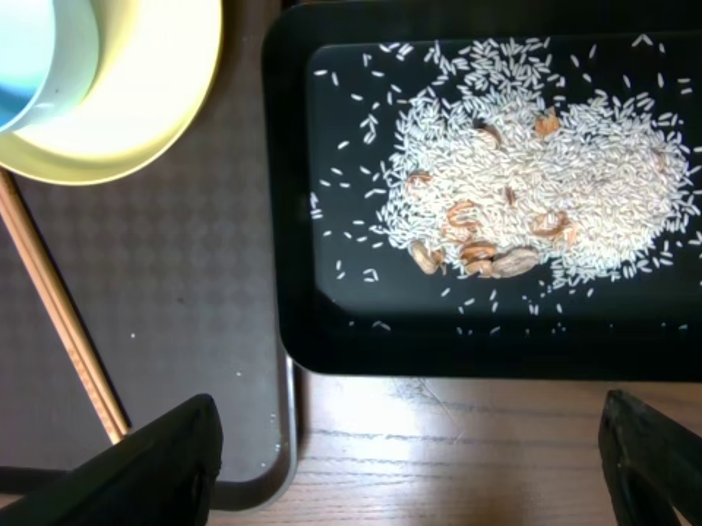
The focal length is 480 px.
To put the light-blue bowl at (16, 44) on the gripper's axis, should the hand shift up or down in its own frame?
up

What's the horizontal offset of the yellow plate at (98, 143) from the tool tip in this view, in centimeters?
left: 18.2

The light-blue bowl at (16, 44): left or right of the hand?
left

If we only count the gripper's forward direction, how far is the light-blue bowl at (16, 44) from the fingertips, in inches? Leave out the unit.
9.0

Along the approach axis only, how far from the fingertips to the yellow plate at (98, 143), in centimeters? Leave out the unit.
21.2

